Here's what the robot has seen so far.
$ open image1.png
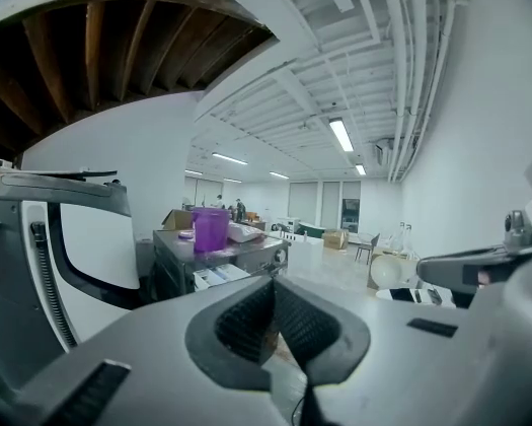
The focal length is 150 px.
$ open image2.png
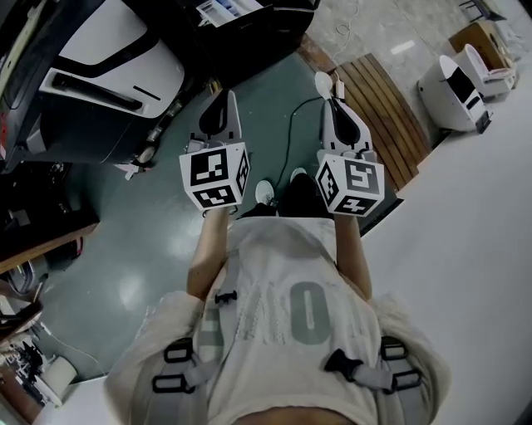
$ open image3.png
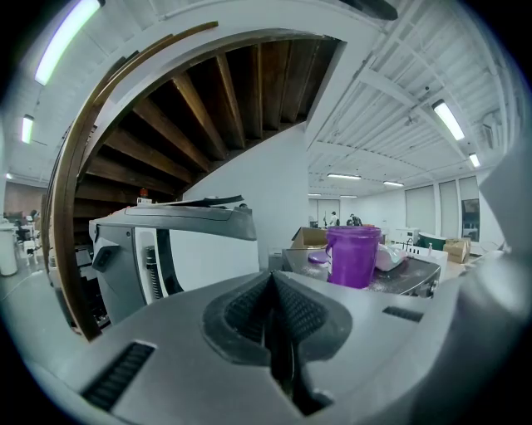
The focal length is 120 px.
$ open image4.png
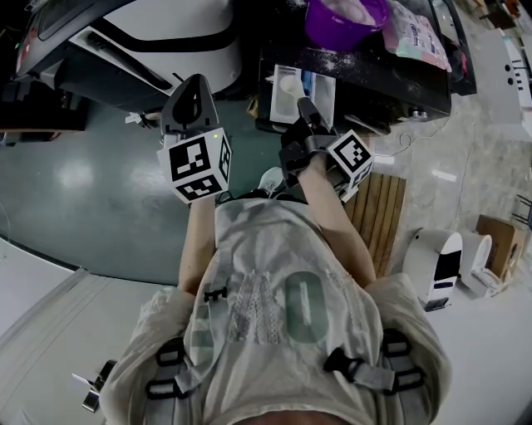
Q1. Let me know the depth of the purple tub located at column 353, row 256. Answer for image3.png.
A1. Depth: 0.28 metres.

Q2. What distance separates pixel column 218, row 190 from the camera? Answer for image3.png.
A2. Looks like 1.54 metres.

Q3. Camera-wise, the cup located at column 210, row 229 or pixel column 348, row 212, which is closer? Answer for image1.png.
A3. That would be the cup located at column 210, row 229.

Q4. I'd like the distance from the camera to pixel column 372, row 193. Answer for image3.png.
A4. That's 4.50 metres.

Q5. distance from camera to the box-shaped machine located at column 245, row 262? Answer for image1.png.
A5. About 0.60 metres from the camera.

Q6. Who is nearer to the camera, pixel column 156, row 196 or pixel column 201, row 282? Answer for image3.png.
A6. That's pixel column 201, row 282.

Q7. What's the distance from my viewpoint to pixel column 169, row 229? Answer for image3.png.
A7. 0.27 metres.

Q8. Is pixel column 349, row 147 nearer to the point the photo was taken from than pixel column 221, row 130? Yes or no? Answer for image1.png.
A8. yes

